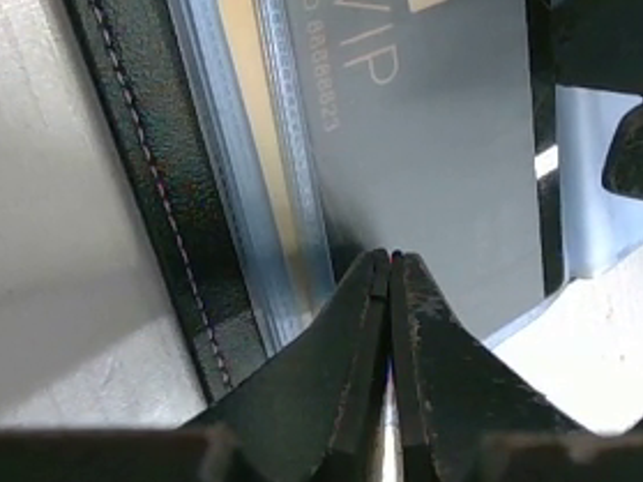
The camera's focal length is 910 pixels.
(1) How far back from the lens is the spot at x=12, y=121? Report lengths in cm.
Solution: Approximately 12.1 cm.
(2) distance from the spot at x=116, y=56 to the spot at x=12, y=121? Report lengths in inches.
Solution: Approximately 0.6 in.
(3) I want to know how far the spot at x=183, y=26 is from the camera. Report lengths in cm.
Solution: Approximately 12.4 cm.
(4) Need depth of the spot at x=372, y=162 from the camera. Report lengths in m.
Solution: Approximately 0.147 m.
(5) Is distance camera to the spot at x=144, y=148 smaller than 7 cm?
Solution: No.
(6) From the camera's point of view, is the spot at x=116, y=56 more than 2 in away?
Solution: Yes.
